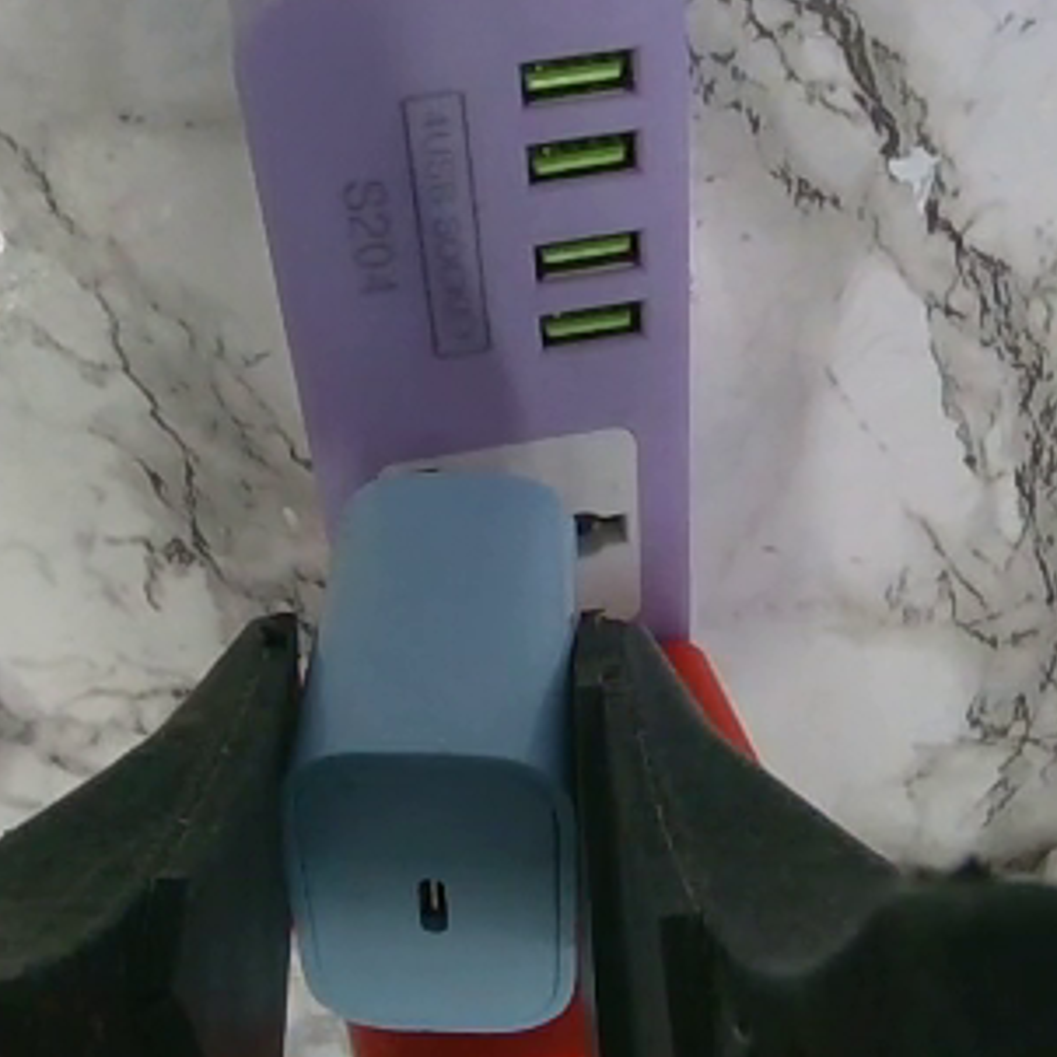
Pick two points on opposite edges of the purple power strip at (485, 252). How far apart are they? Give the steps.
Physical size ≈ 4.9 cm
Endpoints: (276, 254), (689, 251)
Size in the image = sqrt((689 - 276)^2 + (254 - 251)^2) = 413 px
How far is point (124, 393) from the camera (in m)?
0.196
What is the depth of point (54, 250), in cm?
18.2
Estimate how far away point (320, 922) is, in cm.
11.5
